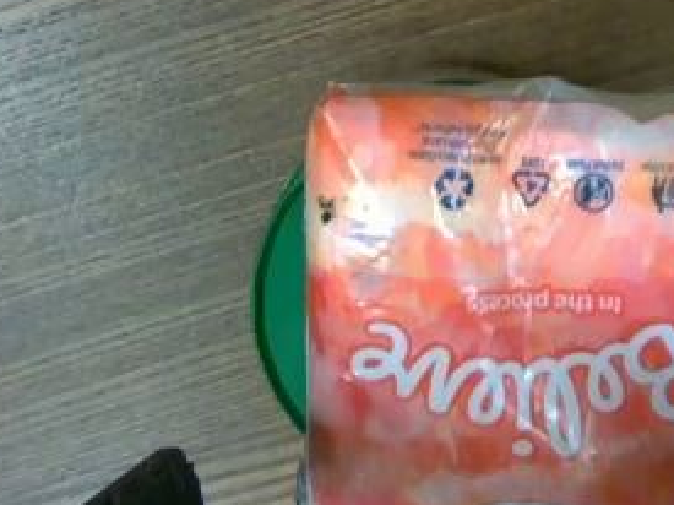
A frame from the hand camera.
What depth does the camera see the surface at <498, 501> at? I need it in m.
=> 0.097 m
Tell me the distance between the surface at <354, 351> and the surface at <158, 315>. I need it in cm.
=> 13.3 cm
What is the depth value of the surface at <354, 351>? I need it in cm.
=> 9.5 cm
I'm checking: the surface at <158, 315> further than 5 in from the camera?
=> yes
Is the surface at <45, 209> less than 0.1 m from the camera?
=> no
